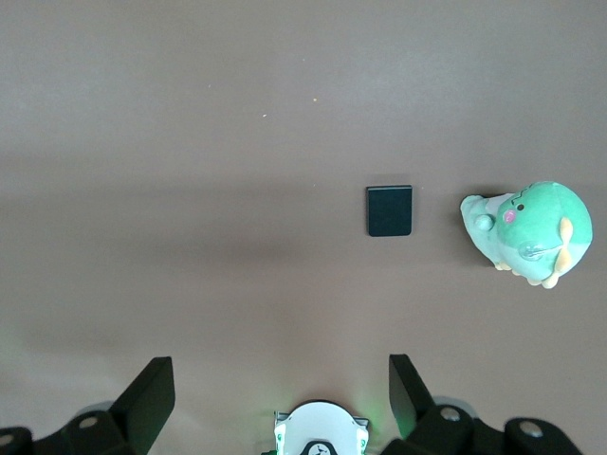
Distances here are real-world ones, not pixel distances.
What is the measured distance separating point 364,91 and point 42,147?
0.553 m

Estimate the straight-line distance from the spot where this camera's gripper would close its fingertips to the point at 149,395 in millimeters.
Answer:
58

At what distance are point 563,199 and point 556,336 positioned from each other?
1.139ft

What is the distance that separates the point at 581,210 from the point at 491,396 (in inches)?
17.03

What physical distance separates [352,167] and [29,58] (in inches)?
21.68

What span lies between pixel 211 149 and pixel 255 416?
21.18 inches

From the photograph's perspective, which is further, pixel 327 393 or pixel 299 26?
pixel 327 393

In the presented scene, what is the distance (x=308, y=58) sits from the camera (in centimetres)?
55.7

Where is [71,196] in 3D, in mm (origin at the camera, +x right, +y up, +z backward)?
(-416, 57, -646)

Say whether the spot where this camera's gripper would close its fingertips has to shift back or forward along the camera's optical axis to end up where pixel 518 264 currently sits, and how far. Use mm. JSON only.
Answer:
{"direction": "forward", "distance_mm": 298}

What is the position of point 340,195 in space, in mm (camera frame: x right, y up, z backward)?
(57, 55, -610)

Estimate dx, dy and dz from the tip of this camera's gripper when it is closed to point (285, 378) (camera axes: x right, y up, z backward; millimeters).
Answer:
(-30, -233, -552)

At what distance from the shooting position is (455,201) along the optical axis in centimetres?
59.7

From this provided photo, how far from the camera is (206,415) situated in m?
0.756

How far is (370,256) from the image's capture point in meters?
0.634

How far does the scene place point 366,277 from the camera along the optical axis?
645 mm

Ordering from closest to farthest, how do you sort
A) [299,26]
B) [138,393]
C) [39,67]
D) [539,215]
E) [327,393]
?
1. [138,393]
2. [539,215]
3. [299,26]
4. [39,67]
5. [327,393]

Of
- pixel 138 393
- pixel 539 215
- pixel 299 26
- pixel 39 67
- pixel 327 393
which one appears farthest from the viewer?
pixel 327 393

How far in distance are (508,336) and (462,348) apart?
0.084 metres

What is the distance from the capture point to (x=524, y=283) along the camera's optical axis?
2.051 feet

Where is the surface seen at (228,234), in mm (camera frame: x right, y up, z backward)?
(-136, -10, -644)

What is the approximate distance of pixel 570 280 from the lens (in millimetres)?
616

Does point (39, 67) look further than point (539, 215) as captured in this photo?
Yes

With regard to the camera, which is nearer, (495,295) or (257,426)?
(495,295)

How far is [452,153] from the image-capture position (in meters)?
0.577

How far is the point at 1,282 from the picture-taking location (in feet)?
2.317

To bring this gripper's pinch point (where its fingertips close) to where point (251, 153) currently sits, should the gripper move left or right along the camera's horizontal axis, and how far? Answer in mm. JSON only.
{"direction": "left", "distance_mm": 78}
